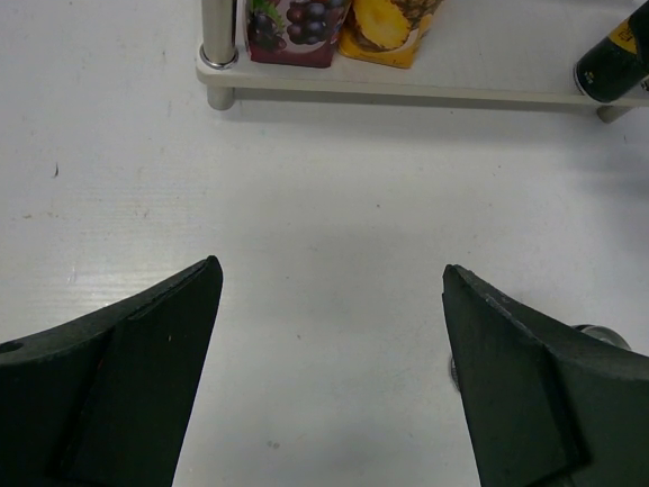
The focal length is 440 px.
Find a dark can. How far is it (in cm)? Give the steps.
Location: (609, 71)
Endpoints: (595, 45), (631, 88)
Size in pixels = √((631 − 595)² + (88 − 45)²) = 56 px
True size ≈ 5.6 cm
Distance = focal length × true size ÷ size in pixels = 440 × 5.6 ÷ 56 = 44.0 cm
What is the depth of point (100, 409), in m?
0.078
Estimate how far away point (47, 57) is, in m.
0.386
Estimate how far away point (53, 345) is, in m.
0.076
